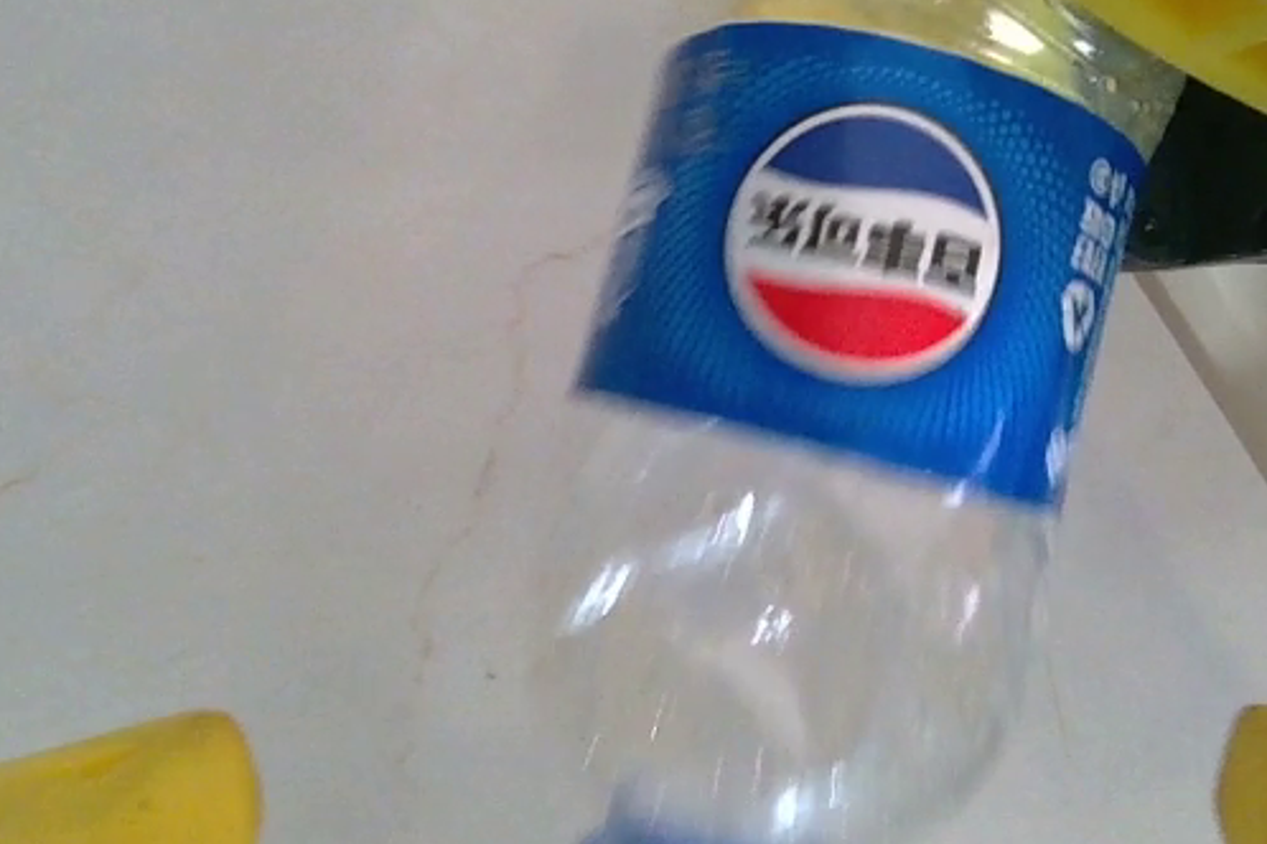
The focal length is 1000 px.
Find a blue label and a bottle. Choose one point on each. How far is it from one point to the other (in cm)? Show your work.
Blue label: pixel (873, 245), depth ≈ 10.0 cm
Bottle: pixel (838, 359), depth ≈ 10.0 cm
Offset in the image plane ≈ 1.2 cm
Depth offset = 10.0 - 10.0 = 0.0 cm
Distance = sqrt(offset in the image plane^2 + depth offset^2) = sqrt(1.2^2 + 0.0^2) = 1.2 cm
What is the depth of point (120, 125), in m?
0.302
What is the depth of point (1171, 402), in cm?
60.6
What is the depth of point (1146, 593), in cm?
48.7
